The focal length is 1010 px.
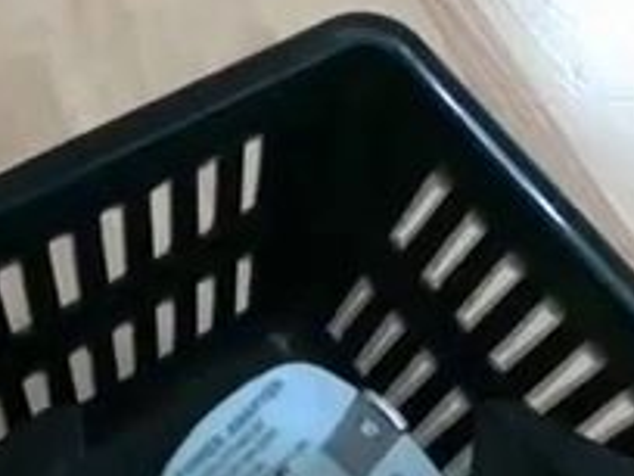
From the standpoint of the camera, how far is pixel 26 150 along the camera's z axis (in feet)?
0.565

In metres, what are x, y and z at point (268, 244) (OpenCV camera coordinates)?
(-0.007, 0.001, 0.140)

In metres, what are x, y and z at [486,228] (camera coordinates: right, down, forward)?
(0.020, -0.001, 0.125)

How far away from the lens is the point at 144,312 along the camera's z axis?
0.444ft

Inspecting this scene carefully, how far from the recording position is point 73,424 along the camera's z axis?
0.104 metres

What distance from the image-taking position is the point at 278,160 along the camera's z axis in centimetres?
12.9

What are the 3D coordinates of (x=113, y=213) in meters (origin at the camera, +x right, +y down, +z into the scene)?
(-0.027, -0.003, 0.134)

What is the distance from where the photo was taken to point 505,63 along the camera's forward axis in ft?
0.677

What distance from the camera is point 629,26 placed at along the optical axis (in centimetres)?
21.9

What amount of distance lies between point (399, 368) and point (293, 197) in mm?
31

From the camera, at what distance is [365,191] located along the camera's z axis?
0.442ft

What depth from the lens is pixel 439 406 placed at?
144 mm

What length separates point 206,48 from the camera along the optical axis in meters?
0.192

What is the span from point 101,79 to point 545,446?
0.118 metres

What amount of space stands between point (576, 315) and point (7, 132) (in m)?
0.103
